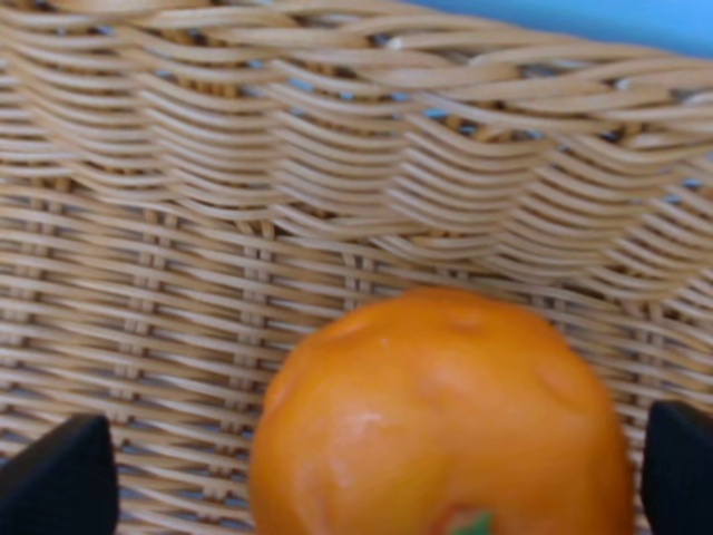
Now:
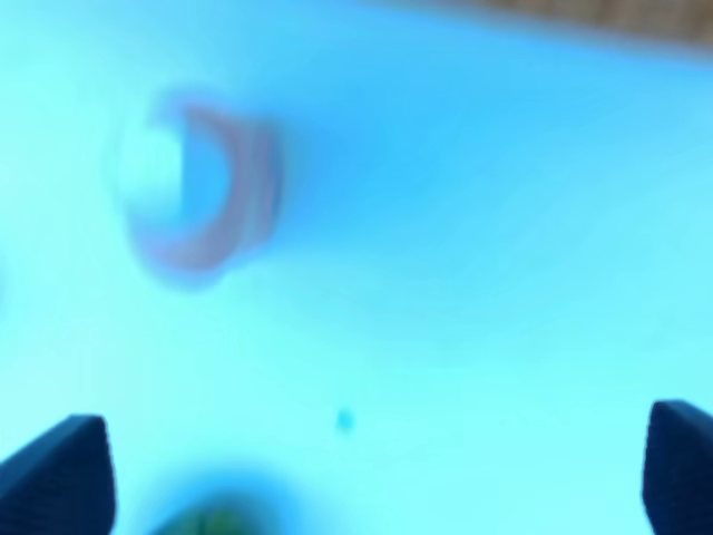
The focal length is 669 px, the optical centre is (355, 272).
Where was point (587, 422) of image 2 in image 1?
out of view
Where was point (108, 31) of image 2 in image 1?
out of view
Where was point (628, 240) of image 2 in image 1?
out of view
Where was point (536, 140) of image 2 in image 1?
out of view
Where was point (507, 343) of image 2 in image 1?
out of view
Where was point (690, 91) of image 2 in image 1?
out of view
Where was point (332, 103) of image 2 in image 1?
out of view
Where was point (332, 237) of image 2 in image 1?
out of view
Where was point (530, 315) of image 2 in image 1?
out of view
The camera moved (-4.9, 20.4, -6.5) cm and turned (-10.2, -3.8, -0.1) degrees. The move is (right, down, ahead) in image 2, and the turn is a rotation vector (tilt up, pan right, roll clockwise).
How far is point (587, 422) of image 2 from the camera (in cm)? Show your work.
Match in image 1: out of view, so can't triangulate
Depth: about 27.2 cm
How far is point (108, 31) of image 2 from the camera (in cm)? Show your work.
Match in image 1: out of view, so can't triangulate
Depth: about 25.5 cm
